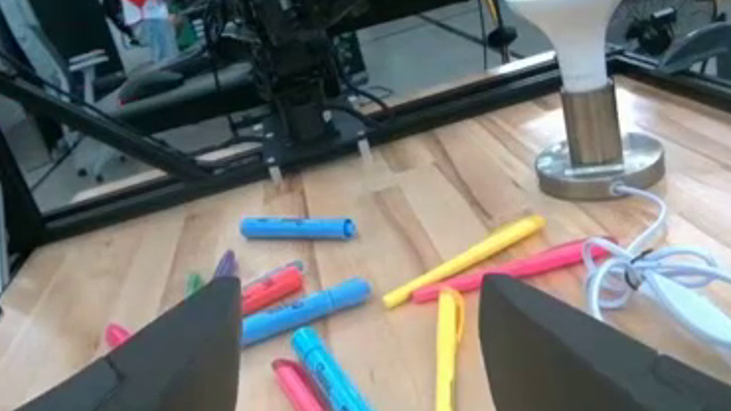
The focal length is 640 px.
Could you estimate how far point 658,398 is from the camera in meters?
0.069

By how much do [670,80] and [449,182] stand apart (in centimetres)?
25.9

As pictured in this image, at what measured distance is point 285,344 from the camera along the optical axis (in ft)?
1.423

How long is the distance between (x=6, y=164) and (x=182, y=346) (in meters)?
0.739

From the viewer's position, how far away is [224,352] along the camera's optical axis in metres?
0.085

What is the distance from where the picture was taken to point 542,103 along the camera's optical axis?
2.442 feet

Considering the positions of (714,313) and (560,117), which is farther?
(560,117)

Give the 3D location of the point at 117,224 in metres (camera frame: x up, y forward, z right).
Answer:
(-0.023, 0.741, -0.297)

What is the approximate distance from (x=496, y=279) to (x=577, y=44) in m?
0.423

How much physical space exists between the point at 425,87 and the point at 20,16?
4359 millimetres

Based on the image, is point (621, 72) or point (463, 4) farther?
point (463, 4)

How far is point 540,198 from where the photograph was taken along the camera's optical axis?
0.536 meters

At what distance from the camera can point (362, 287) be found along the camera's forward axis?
0.453 meters

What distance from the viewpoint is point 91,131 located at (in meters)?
0.704

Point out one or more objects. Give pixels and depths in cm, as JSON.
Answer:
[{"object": "markers", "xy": [342, 396], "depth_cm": 34.6}]

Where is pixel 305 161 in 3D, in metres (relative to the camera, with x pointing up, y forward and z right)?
(0.051, 0.737, -0.071)

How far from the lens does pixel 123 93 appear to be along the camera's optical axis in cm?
109.7

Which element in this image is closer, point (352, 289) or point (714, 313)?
point (714, 313)
